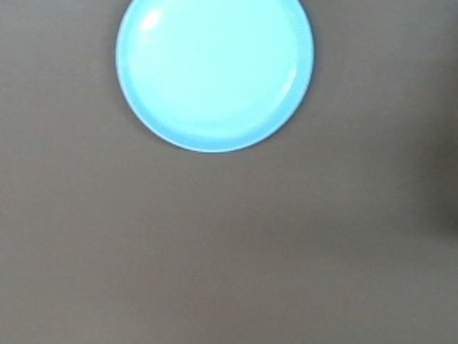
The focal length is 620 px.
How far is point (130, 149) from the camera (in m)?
0.63
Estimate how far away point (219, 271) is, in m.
0.64
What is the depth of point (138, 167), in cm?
63.1
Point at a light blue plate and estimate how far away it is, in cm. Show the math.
Pixel: (214, 54)
Edges: (116, 53), (312, 53)
Span in pixels = 312 - 116 = 196 px
Physical span ~ 18.7 cm
Distance from the camera = focal length * physical span / span in pixels = 620 * 18.7 / 196 = 59.2 cm
